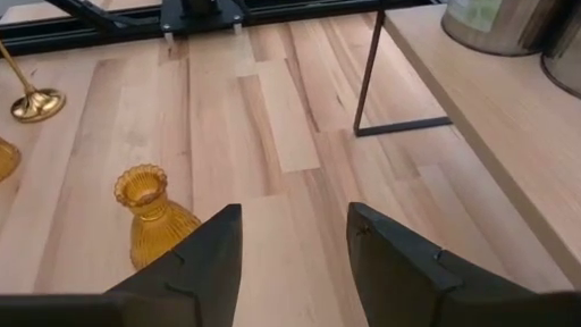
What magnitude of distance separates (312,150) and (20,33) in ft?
1.703

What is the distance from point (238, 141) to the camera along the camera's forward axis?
1.358ft

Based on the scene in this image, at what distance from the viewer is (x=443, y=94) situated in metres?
0.246

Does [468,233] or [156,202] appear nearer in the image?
[156,202]

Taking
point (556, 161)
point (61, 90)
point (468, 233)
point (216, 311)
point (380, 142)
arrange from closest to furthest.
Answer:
point (216, 311) < point (556, 161) < point (468, 233) < point (380, 142) < point (61, 90)

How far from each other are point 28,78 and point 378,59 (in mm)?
500

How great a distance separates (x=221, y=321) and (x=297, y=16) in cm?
58.0

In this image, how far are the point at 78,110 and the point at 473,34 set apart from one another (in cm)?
44.2

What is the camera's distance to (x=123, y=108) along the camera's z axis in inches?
17.84

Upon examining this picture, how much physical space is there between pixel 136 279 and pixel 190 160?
346mm

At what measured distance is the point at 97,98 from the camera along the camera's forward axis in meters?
0.465

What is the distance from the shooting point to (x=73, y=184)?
0.372 m

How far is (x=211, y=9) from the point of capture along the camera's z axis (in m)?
0.561

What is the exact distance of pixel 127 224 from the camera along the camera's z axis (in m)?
0.342

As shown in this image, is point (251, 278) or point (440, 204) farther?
point (440, 204)

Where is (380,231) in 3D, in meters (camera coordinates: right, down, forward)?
(0.021, 0.016, 0.087)

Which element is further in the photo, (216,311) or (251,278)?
(251,278)

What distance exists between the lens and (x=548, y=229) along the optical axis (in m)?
0.179

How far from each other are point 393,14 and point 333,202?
0.175 metres

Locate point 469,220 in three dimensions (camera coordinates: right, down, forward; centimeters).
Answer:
(16.3, 5.2, 35.0)

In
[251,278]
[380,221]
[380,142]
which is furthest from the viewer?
[380,142]

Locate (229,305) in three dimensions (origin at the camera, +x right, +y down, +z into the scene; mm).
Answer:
(-14, 33, 84)

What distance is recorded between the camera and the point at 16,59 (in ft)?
1.725
